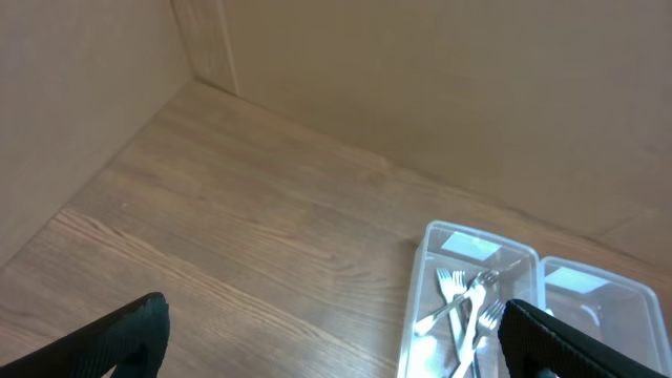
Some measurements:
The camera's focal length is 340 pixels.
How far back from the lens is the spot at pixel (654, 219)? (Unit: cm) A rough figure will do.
About 58 cm.
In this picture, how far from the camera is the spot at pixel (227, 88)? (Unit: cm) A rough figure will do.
About 78 cm.
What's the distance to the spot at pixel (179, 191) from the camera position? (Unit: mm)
About 647 mm.
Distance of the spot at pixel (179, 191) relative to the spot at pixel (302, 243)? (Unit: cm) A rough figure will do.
About 26 cm.
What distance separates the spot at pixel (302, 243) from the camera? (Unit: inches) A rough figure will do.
About 24 in.
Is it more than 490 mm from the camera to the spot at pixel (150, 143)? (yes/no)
Yes.
